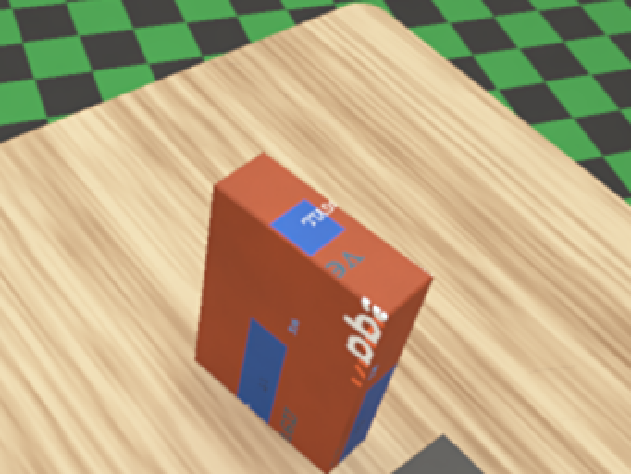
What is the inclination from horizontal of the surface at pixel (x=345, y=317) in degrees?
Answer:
90 deg
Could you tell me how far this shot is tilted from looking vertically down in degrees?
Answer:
43 deg
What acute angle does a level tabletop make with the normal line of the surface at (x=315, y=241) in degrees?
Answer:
90 deg
